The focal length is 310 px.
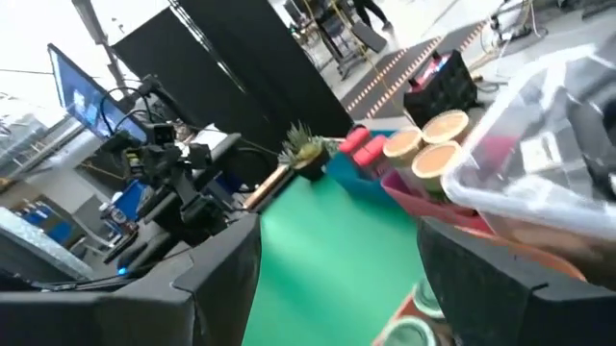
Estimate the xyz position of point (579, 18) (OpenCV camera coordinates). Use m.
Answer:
(1.972, -1.153, 2.285)

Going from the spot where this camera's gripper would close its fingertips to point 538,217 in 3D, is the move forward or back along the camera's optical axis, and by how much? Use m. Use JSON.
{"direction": "forward", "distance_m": 0.090}

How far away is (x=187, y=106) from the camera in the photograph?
100.69 inches

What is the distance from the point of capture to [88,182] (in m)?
4.345

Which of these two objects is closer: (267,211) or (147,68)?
(267,211)

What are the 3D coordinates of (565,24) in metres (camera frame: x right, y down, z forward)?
(1.920, -1.143, 2.348)

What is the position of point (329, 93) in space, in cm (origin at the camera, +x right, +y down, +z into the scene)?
(16.7, -75.7, 290.9)

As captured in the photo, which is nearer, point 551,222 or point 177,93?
point 551,222

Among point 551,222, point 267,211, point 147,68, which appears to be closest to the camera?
point 551,222

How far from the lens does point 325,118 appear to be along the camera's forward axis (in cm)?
294.1

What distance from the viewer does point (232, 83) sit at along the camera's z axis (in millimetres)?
2653

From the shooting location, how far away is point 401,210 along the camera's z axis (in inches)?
20.32

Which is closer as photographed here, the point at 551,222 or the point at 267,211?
the point at 551,222

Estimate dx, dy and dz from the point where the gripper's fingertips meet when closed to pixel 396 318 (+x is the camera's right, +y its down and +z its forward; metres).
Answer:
(0.061, 0.104, 0.157)

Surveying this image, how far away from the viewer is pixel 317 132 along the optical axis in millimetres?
2943

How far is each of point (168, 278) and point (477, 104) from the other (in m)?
2.622

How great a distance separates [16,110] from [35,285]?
460.4 cm

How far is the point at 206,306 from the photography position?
0.062 meters

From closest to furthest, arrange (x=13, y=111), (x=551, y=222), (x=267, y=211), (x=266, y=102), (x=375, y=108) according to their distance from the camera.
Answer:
(x=551, y=222) → (x=267, y=211) → (x=266, y=102) → (x=375, y=108) → (x=13, y=111)

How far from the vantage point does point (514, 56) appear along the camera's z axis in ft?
8.144

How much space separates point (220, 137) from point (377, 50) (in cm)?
435.7

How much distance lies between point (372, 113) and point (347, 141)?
2.959 meters

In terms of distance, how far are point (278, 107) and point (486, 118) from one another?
8.567 feet

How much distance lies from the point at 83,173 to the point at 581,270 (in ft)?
17.102

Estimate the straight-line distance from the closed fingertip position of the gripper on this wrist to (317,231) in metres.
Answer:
0.528

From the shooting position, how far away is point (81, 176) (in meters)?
4.277

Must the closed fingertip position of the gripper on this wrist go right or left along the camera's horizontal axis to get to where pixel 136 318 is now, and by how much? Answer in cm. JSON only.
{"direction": "left", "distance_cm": 3.4}
